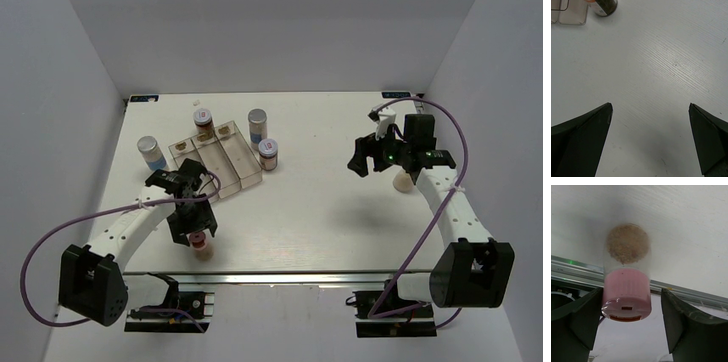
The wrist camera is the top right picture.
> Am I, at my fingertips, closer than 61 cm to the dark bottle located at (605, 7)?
Yes.
